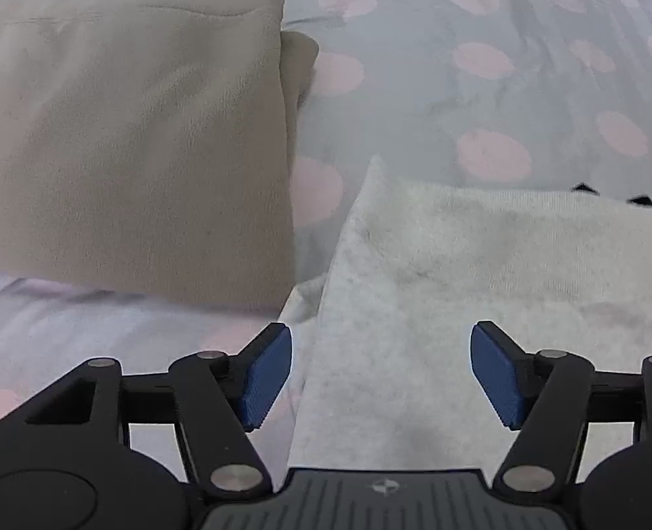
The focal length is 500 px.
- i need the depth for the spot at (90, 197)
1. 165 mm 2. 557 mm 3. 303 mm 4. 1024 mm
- 3
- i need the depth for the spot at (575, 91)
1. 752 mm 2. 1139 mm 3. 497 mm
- 3
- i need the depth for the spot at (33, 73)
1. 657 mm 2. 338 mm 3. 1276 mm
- 2
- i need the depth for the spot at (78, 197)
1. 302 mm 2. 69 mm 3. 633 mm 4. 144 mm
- 1
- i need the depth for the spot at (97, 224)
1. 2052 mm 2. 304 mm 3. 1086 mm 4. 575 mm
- 2
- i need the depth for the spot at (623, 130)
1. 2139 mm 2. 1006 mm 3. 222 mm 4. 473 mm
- 4
